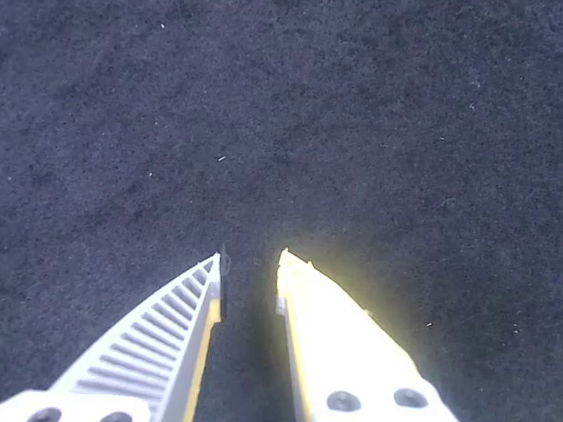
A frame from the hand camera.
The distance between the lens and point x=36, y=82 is 14 cm.
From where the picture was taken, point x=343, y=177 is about 16 cm away.
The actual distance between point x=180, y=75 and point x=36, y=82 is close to 5 cm.
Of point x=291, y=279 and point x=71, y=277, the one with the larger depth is point x=71, y=277.
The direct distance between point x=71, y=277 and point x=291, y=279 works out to 8 cm.
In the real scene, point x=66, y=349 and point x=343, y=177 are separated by 11 cm, point to point.
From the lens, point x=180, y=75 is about 15 cm away.
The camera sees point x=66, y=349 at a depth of 14 cm.
